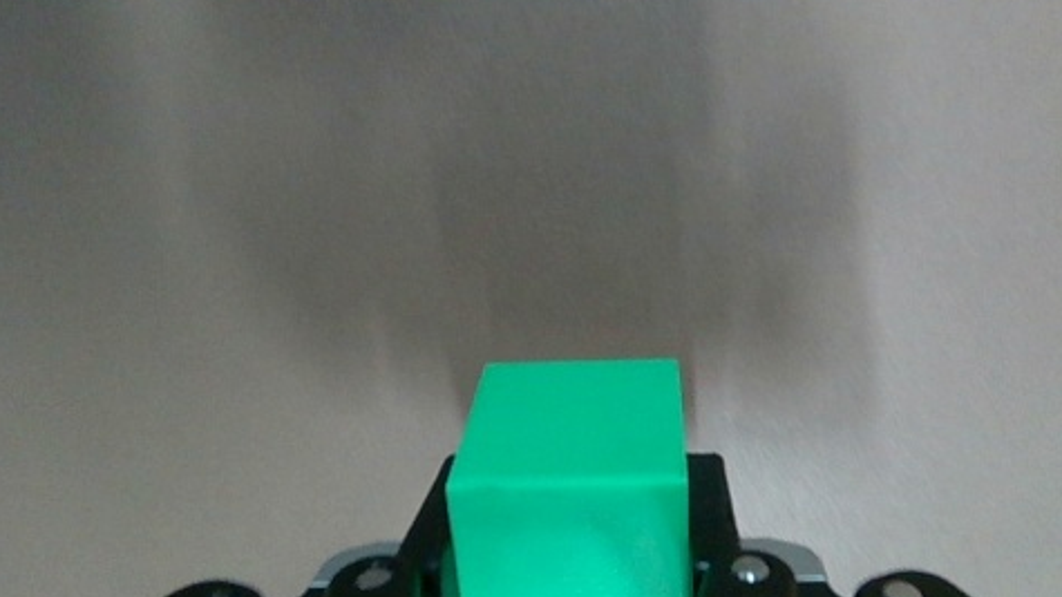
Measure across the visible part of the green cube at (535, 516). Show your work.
True size: about 3.5 cm
Edges: (450, 519), (687, 511)
Apparent size = sqrt((687 - 450)^2 + (519 - 511)^2) = 237 px
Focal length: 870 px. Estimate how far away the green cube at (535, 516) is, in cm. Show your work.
Distance = focal length * true size / apparent size = 870 * 3.5 / 237 = 12.8 cm
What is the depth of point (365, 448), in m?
0.186
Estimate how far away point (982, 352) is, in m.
0.184
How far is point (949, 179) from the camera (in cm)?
18.4
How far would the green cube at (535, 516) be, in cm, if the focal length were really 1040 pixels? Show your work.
Distance = focal length * true size / apparent size = 1040 * 3.5 / 237 = 15.4 cm
